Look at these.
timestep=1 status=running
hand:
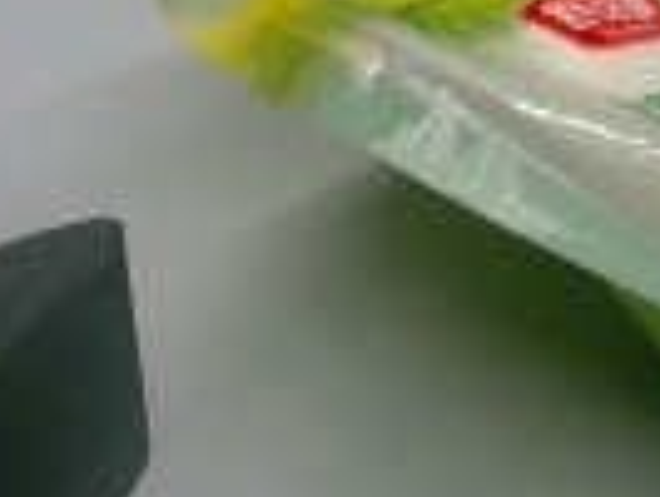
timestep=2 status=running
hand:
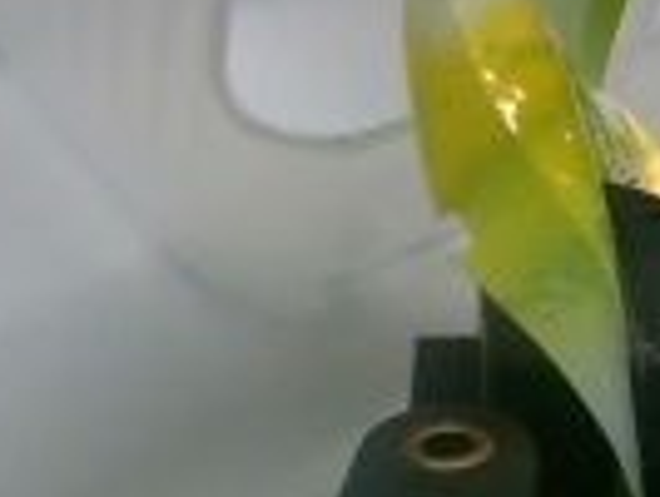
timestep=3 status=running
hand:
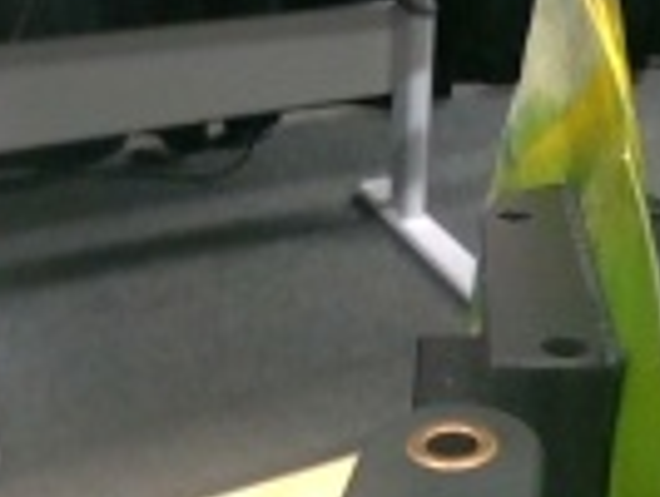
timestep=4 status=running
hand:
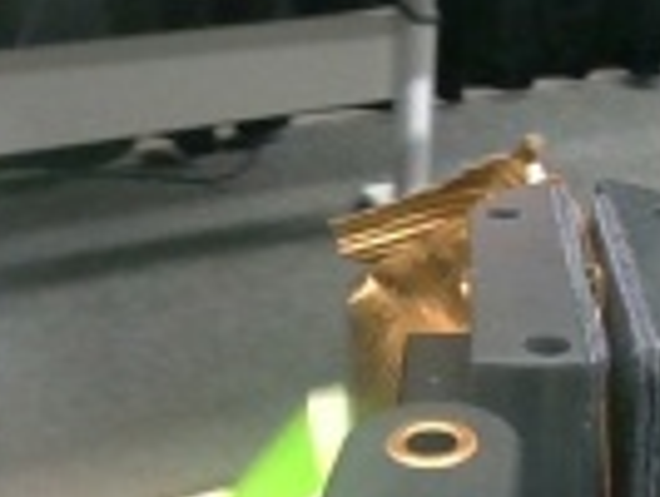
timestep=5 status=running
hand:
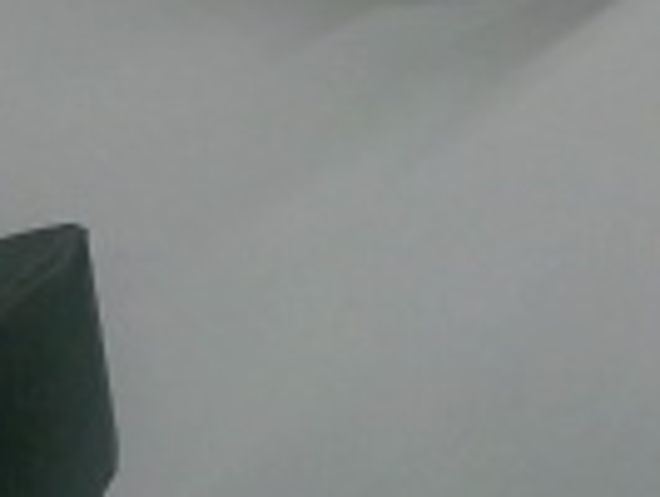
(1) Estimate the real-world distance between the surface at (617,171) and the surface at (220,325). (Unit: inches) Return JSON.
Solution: {"estimate_in": 3.3}
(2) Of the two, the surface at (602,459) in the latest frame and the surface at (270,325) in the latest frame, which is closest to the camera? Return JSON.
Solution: {"estimate": "surface at (602,459) in the latest frame"}
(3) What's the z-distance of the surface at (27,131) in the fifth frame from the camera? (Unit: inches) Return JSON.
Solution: {"estimate_in": 10.1}
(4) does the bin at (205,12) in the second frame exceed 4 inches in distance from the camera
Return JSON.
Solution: {"estimate": true}
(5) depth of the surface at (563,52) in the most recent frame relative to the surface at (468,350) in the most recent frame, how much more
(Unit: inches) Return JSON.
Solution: {"estimate_in": 2.3}
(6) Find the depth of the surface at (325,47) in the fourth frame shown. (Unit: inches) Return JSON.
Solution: {"estimate_in": 70.3}
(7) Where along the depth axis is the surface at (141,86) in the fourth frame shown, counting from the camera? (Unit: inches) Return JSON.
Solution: {"estimate_in": 66.8}
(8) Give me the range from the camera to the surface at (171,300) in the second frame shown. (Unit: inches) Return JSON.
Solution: {"estimate_in": 9.0}
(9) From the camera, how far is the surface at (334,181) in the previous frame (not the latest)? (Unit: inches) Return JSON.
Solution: {"estimate_in": 82.7}
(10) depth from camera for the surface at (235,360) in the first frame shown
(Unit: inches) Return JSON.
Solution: {"estimate_in": 6.9}
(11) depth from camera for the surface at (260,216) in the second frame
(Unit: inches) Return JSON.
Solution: {"estimate_in": 8.3}
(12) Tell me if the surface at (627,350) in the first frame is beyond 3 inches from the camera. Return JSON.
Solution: {"estimate": true}
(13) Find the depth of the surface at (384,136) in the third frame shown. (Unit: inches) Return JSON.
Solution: {"estimate_in": 89.0}
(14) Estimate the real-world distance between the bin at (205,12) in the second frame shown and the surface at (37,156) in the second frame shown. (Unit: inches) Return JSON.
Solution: {"estimate_in": 3.2}
